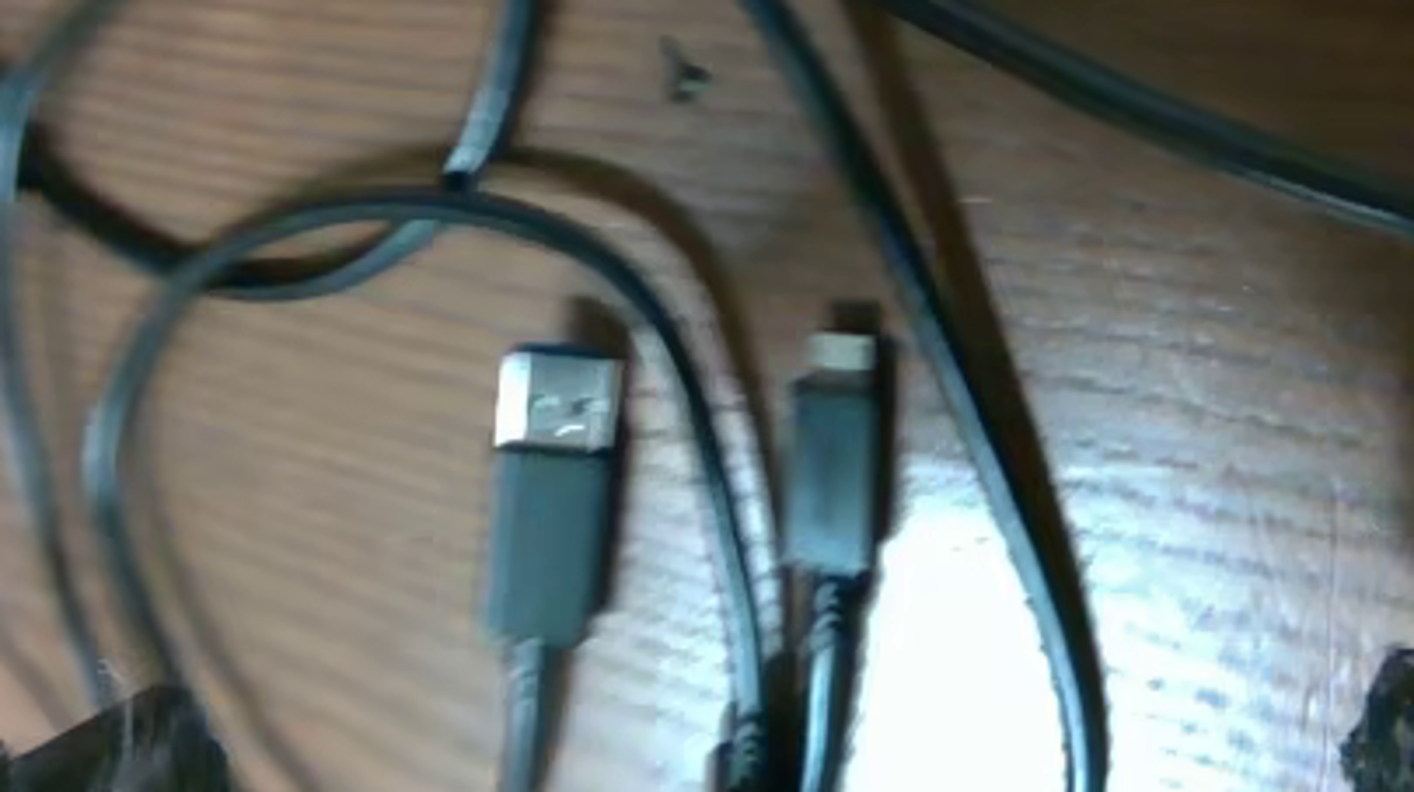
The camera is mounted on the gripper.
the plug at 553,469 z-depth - 0.142 m.
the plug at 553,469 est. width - 0.016 m.
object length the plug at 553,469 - 0.040 m.
